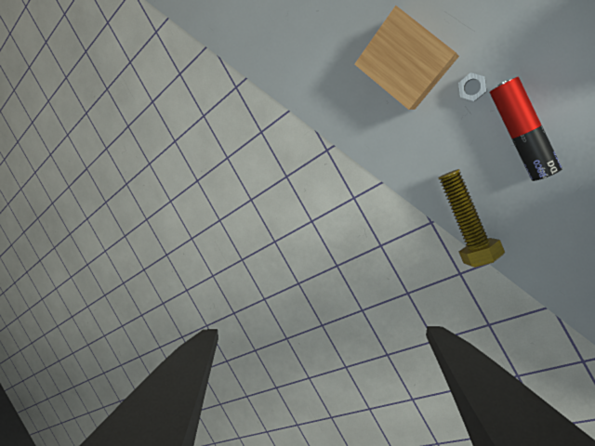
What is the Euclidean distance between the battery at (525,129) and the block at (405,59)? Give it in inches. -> 3.5 inches
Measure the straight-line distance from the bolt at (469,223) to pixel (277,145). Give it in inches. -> 6.7 inches
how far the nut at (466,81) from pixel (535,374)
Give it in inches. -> 8.8 inches
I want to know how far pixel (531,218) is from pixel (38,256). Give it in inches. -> 23.5 inches
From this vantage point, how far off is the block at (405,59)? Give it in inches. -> 10.5 inches
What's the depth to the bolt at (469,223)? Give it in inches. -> 11.0 inches
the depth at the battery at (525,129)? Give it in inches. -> 9.9 inches
